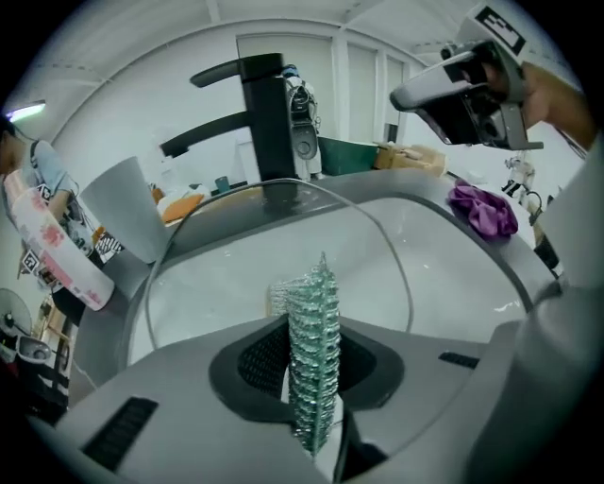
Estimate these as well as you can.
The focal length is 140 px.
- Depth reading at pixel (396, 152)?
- Close to 194 centimeters.
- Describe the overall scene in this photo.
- A wide-angle wrist camera looks over a white sink basin with a dark rim and a black faucet behind it. Various items sit around the rim, including a gray container and a purple cloth, and a person stands at the left. The room behind has white walls, and another gripper-like device is visible at the upper right.
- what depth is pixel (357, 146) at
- It's 194 centimeters away.
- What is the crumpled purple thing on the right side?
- It looks like a bunched-up piece of purple cloth.
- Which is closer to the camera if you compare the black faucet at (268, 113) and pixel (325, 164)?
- The closer one is the black faucet at (268, 113).
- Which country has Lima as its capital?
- Peru
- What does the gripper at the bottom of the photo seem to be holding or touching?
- It seems to be holding a shiny, ridged, greenish translucent object between its dark jaws.
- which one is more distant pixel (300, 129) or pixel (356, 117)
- Pixel (356, 117) is farther.
